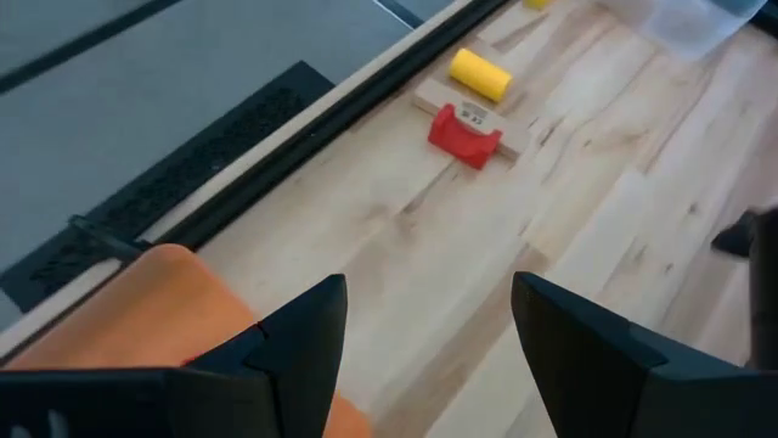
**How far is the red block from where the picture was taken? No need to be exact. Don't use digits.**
thirty-eight centimetres

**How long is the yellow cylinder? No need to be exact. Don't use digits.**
six centimetres

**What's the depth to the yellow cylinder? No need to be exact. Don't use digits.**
forty centimetres

